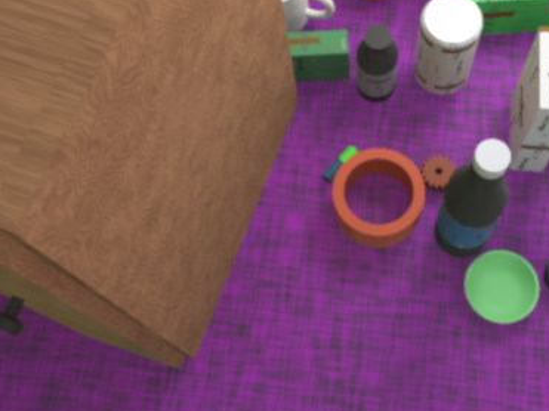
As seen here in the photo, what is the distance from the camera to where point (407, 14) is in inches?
38.60

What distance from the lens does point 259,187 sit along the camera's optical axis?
90.7cm

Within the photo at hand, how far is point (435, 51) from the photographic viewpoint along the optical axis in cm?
84.9

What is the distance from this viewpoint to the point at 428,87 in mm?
933

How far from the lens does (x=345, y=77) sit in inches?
37.52

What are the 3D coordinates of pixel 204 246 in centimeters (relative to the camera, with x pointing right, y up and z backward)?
(-6.5, -3.8, -76.9)

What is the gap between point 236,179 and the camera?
0.80m

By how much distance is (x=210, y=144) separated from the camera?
68.5 cm

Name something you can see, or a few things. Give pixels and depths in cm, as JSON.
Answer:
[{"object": "bowl", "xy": [502, 286], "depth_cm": 86.0}]

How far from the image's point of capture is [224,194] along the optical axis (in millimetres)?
775

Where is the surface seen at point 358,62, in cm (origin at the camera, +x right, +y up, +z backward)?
(9.3, 15.8, -88.1)
